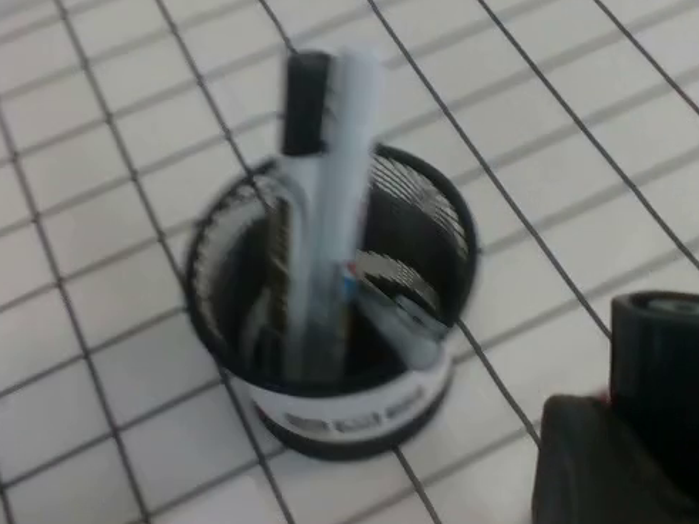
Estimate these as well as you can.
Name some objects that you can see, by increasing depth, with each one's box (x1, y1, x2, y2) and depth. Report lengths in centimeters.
white marker: [309, 48, 383, 382], 26.9 cm
black mesh pen holder: [184, 145, 477, 460], 30.3 cm

